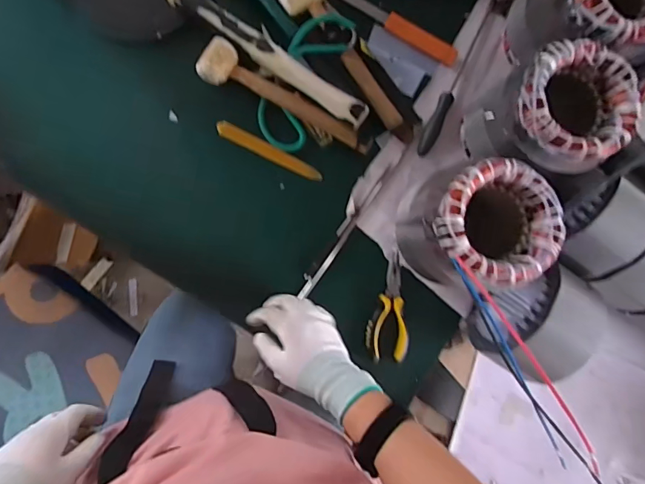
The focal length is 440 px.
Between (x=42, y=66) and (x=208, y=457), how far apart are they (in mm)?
557

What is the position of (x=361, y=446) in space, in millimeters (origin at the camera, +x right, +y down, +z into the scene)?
(38, 202, 453)

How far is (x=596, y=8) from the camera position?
0.517m

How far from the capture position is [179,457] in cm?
38.3

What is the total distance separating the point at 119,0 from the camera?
1.907 feet

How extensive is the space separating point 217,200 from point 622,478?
721 mm

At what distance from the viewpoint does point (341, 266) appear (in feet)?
2.073

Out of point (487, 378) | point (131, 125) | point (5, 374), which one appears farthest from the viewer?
point (5, 374)

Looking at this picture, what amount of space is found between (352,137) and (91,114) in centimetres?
36.8

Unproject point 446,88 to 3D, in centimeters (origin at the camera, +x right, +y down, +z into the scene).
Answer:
(18.6, -23.3, 65.7)

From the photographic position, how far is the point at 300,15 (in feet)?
2.024

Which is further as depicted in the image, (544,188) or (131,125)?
(131,125)

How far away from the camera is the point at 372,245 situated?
0.637m

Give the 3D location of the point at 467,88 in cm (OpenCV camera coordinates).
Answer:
(22.2, -23.7, 67.0)

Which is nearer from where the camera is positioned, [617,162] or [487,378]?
[617,162]

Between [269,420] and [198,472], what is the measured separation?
0.319 ft

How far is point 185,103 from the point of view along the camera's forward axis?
0.606m

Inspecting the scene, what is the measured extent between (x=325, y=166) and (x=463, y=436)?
440 mm

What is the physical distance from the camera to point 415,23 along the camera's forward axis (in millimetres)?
673

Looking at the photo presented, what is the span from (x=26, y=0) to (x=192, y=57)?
24.8cm

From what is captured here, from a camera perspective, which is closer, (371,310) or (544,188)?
(544,188)

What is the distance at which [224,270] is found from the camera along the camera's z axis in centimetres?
61.4

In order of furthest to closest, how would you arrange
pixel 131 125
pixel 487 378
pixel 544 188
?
pixel 487 378 > pixel 131 125 > pixel 544 188
